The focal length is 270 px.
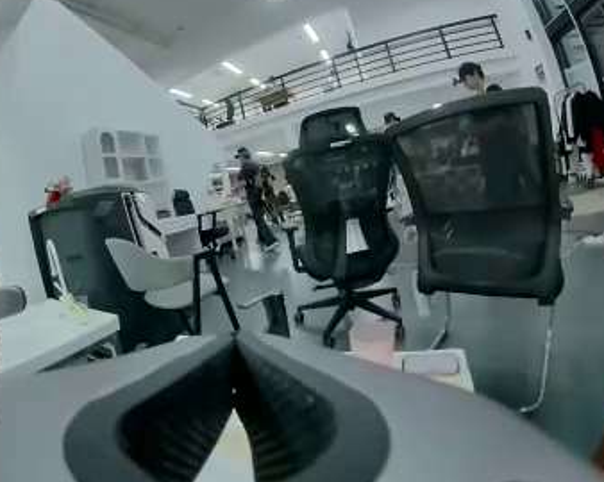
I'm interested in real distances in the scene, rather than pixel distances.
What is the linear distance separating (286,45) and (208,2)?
229.7 centimetres

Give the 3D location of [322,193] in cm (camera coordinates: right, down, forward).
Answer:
(10.0, -22.1, 127.6)

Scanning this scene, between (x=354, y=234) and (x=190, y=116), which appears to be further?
(x=190, y=116)

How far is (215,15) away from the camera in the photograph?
17.409 ft

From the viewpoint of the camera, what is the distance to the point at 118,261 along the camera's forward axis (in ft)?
3.467

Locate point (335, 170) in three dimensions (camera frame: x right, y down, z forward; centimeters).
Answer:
(15.7, -31.8, 122.4)

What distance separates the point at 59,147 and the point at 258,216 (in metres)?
2.998

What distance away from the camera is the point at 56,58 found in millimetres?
1704

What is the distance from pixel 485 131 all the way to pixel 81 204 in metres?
1.707

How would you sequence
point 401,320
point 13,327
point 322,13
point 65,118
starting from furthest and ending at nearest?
point 322,13
point 65,118
point 401,320
point 13,327

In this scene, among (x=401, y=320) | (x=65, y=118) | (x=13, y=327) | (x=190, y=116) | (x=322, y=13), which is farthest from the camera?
(x=322, y=13)

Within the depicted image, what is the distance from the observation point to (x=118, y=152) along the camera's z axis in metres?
2.395

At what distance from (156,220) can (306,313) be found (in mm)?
1205

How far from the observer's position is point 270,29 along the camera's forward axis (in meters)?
5.445

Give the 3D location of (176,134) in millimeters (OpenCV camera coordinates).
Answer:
(-1896, -1623, 3606)

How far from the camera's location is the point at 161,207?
308.0 cm

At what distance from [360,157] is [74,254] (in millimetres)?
1543

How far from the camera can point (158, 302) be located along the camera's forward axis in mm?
1191

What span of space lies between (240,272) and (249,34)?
6130 millimetres

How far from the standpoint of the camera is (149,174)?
9.311 feet

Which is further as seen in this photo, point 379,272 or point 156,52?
point 156,52

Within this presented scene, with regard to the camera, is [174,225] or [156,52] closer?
[174,225]

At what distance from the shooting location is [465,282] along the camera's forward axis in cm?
87.4
